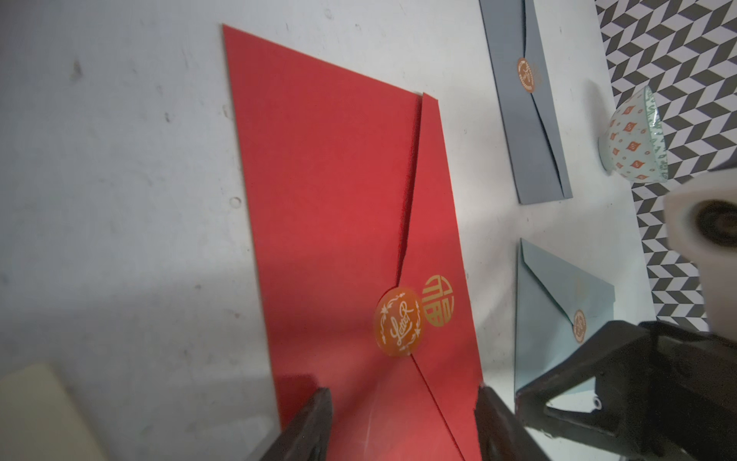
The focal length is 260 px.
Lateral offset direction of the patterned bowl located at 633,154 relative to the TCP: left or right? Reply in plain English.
To grasp the patterned bowl located at 633,154, the jaws have to slide right.
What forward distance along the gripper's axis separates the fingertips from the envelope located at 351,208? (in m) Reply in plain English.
The gripper's remaining advance to be level with the envelope located at 351,208 is 0.051 metres.
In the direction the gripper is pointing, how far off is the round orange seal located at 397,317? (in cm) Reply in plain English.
In the pointing direction, the distance still to close between the jaws and the round orange seal located at 397,317 is 3.7 centimetres.
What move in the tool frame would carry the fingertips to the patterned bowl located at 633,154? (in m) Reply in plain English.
The TCP reaches the patterned bowl located at 633,154 after a tool-frame translation of 0.302 metres to the right, 0.041 metres up and 0.274 metres forward.
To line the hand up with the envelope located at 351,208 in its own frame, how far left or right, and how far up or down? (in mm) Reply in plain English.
The alignment correction needed for the envelope located at 351,208 in the tool frame is 18 millimetres to the left and 49 millimetres up.
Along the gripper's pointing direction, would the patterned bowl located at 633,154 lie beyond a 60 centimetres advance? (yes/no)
no
